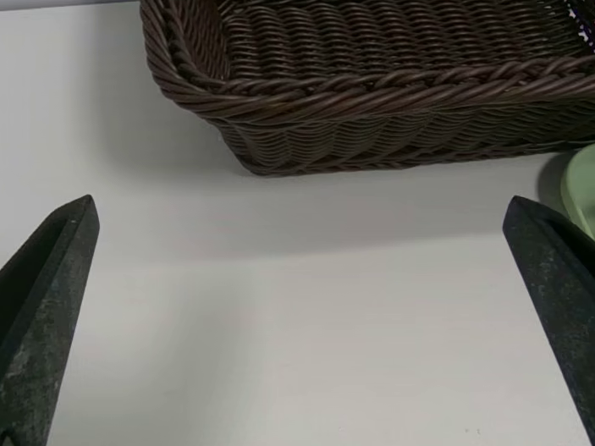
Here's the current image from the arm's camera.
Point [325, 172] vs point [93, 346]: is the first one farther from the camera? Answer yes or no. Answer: yes
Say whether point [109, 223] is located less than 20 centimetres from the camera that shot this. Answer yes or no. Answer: no
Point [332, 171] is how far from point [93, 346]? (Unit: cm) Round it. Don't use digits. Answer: sixteen centimetres
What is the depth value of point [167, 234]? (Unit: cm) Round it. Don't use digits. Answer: twenty-nine centimetres
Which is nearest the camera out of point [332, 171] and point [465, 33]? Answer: point [332, 171]
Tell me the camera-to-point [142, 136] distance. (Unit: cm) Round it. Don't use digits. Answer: thirty-two centimetres
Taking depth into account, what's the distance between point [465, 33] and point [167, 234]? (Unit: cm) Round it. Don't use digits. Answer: twenty-three centimetres
